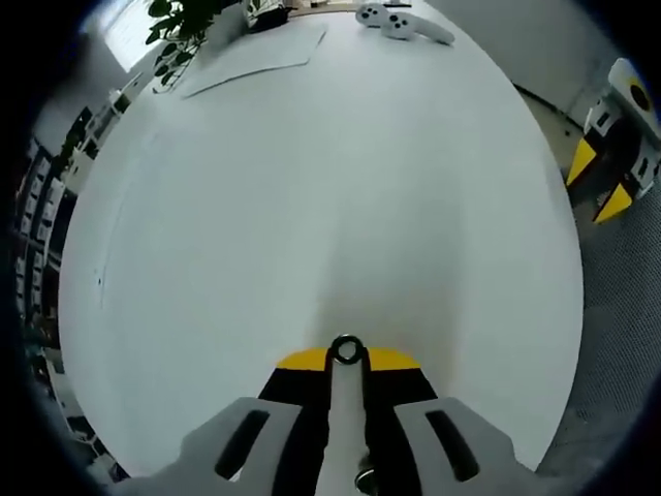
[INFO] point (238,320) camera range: 13.5 centimeters.
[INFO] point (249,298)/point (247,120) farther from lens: Point (247,120).
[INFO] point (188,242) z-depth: 15.6 centimeters.
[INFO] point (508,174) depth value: 14.6 centimeters.
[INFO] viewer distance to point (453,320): 12.2 centimeters.
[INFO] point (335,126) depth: 17.2 centimeters.
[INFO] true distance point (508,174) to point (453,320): 14.1 centimeters.
